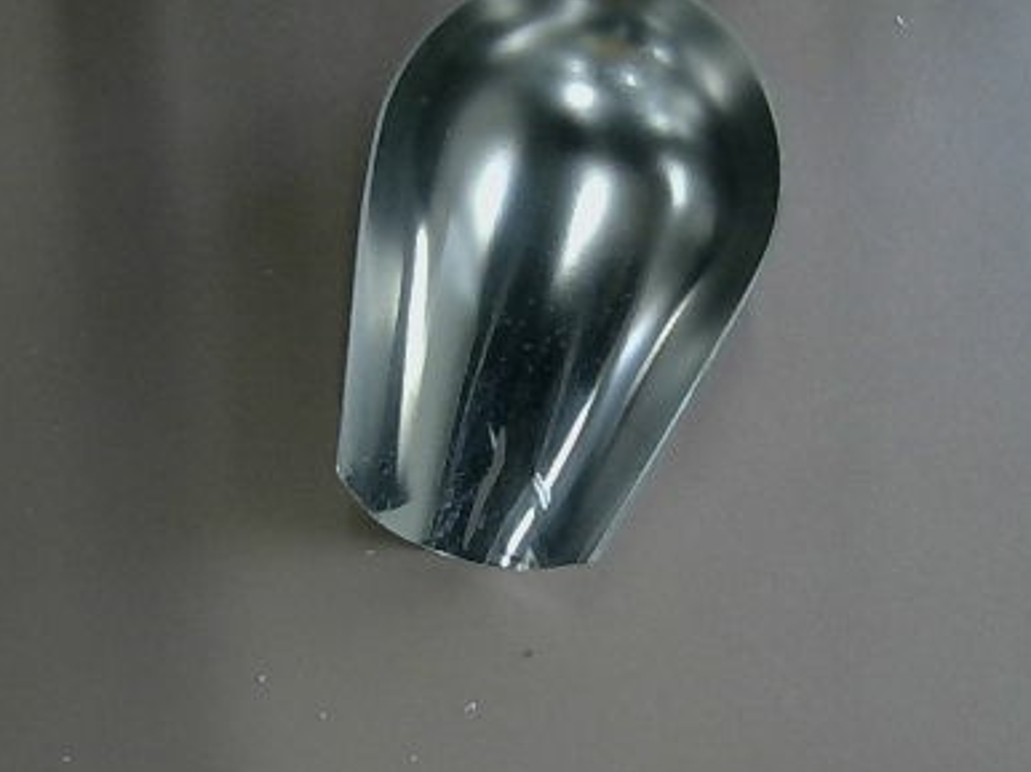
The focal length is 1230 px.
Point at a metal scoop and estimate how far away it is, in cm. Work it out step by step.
Location: (556, 268)
Edge pixels: (365, 189), (771, 237)
Size in pixels = sqrt((771 - 365)^2 + (237 - 189)^2) = 409 px
Physical size: about 9.7 cm
Depth = focal length * physical size / size in pixels = 1230 * 9.7 / 409 = 29.2 cm
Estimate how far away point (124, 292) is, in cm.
31.7
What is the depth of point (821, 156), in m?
0.334
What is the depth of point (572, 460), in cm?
31.2
